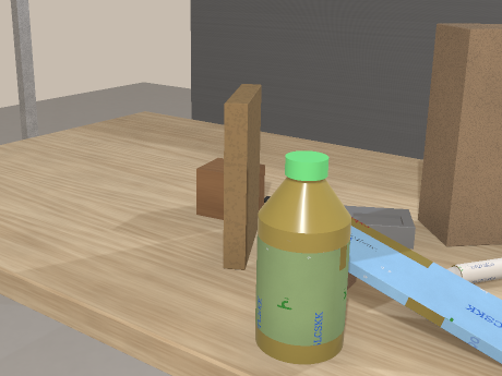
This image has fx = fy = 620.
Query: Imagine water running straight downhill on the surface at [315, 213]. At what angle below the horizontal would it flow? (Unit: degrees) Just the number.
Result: 55
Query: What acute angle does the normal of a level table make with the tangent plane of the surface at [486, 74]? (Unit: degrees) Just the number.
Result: 0
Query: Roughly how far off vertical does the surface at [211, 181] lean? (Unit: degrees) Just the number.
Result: 0
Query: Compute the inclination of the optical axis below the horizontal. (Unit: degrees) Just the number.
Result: 19
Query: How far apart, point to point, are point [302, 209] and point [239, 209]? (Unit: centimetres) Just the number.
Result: 15.2
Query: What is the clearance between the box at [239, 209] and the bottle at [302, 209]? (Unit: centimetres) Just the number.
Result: 8.6
